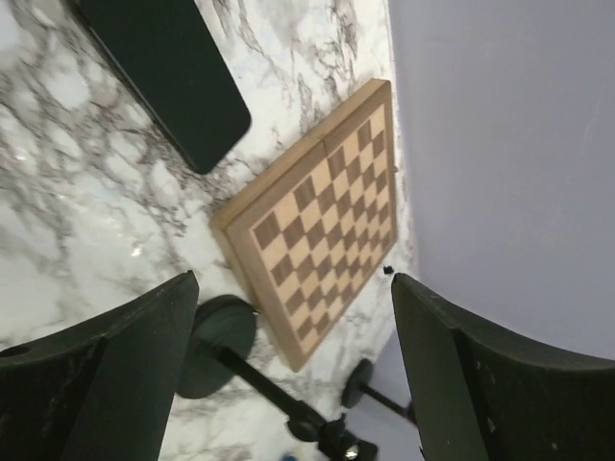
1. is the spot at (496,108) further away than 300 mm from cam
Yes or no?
yes
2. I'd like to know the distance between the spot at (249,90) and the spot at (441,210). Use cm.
48.4 cm or so.
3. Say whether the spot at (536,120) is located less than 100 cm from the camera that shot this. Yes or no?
yes
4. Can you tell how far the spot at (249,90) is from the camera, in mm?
Its depth is about 323 mm.
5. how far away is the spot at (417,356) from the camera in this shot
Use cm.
11.6 cm.
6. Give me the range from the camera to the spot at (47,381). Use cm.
6.5 cm or so.
